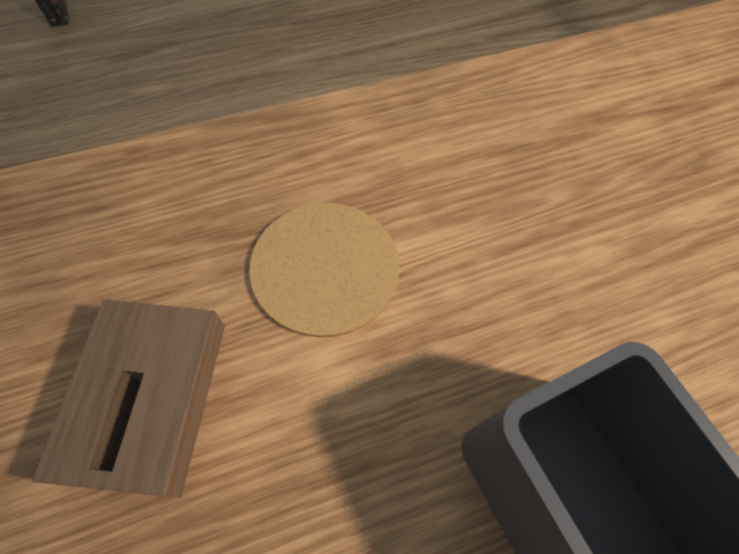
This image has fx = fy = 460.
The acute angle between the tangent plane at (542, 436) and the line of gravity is 90 degrees.
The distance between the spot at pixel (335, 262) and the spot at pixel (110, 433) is 154 millimeters.
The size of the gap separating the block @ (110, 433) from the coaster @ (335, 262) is 24 millimeters.
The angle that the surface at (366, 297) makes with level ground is 0 degrees.
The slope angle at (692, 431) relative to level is 90 degrees.
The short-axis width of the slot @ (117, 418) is 12 millimeters.
